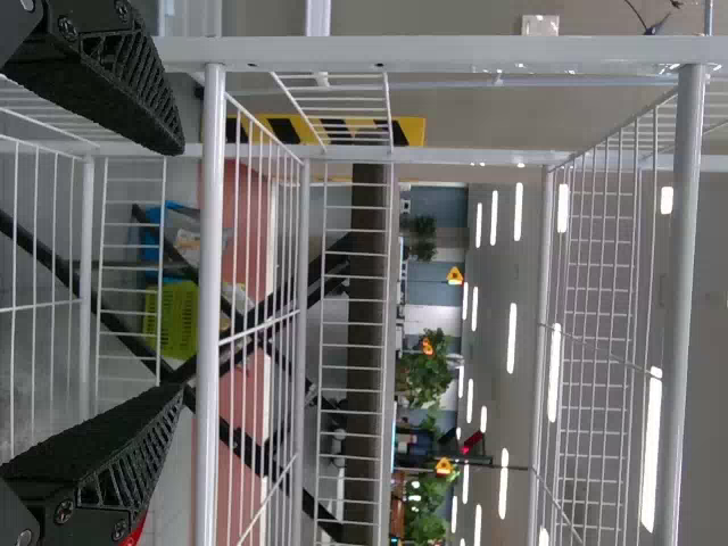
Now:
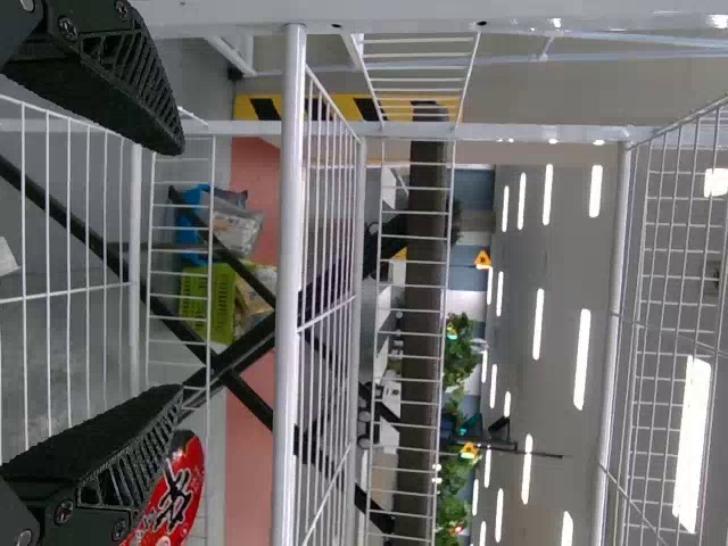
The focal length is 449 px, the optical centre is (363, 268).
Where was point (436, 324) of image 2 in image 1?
[378, 337]
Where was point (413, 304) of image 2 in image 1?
[357, 317]
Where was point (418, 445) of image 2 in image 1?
[364, 454]
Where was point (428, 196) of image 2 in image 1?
[368, 214]
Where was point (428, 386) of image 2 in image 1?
[372, 396]
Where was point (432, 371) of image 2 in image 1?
[376, 381]
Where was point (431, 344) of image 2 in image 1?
[374, 355]
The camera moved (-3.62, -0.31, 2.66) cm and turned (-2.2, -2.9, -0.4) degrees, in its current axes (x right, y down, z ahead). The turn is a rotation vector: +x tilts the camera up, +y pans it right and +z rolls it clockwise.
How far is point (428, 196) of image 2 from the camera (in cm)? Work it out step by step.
In image 1: (368, 214)
Lens distortion: small
Corrected for the turn = (368, 214) rotated by (2.2, 2.9, 0.4) degrees = (391, 196)
Parallax in x = 391 - 428 = -37 px
Pixels from centre = 391 - 363 = 28 px
Depth = (focal length * move right - pixels from centre * move ahead) / parallax = (449 * (-3.62) - 28 * 2.66) / (-37) = (-1625.38 - 74.48) / (-37) = -1699.86 / (-37) = 45.9 cm
